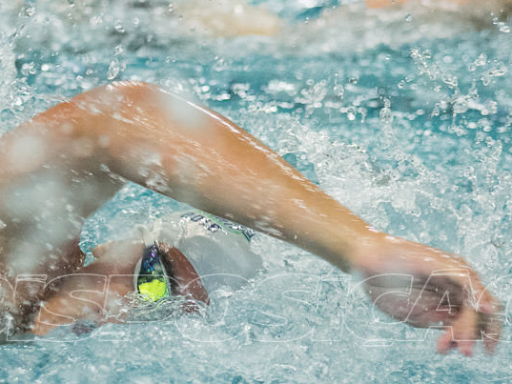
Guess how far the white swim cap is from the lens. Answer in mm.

1048 millimetres

